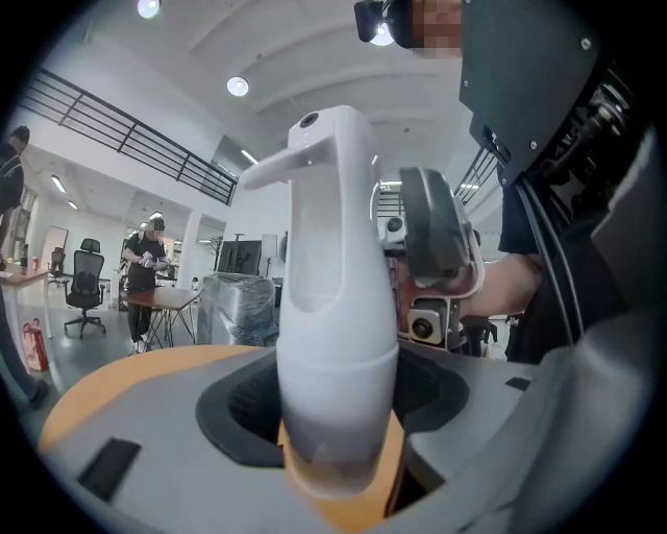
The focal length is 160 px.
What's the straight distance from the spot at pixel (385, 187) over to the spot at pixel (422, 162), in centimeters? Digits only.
272.4

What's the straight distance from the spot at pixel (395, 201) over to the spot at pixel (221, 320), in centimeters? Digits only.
643.9

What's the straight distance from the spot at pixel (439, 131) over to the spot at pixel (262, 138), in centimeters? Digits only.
761.5

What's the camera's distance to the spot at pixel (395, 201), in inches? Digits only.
225.8

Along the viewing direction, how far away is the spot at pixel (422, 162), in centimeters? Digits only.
628.9

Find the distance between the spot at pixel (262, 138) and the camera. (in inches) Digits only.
222.6

